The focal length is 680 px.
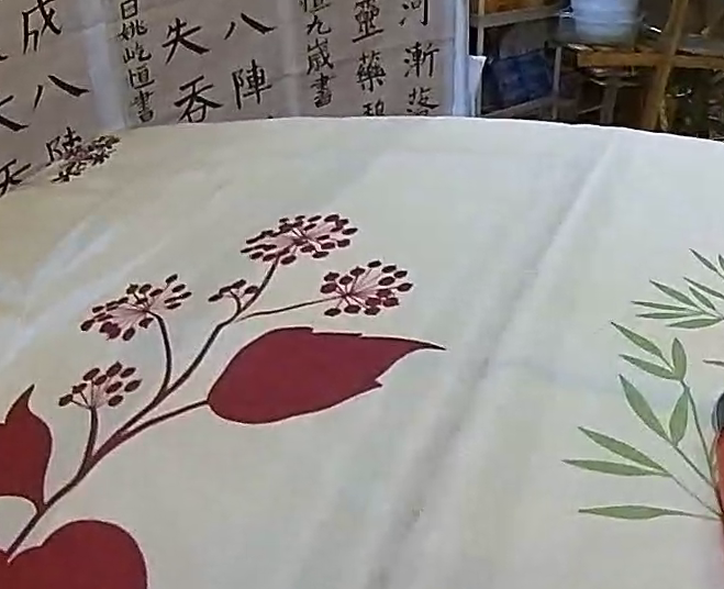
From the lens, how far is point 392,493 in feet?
0.629

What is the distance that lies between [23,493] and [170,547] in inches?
2.98

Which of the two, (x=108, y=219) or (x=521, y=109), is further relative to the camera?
(x=521, y=109)

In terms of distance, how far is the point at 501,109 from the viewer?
1.589m

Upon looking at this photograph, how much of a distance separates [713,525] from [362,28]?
108.5cm

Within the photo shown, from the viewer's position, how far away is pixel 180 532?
19.2cm

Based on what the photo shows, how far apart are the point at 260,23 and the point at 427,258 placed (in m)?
0.845

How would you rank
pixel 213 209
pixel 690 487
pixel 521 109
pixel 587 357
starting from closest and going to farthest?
1. pixel 690 487
2. pixel 587 357
3. pixel 213 209
4. pixel 521 109

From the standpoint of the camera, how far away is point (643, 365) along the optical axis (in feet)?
0.729

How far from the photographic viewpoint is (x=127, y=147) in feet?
1.791

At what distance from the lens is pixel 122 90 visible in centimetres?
94.5

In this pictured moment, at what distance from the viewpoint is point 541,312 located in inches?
10.18

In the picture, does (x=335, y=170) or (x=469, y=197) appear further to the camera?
(x=335, y=170)

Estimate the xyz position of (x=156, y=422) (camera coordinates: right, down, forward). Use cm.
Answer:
(-7.7, 4.2, 23.8)

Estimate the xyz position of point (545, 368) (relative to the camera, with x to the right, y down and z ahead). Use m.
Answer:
(0.064, 0.026, 0.229)

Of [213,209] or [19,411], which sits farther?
[213,209]

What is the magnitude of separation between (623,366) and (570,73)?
1.589 meters

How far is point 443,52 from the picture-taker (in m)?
1.202

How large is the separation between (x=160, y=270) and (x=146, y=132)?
287mm

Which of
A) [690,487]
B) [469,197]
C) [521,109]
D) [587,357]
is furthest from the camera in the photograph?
[521,109]

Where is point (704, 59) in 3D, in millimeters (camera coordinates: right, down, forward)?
(667, -530, 1235)

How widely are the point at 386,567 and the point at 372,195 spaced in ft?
0.794

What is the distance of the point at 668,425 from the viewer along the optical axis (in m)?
0.196
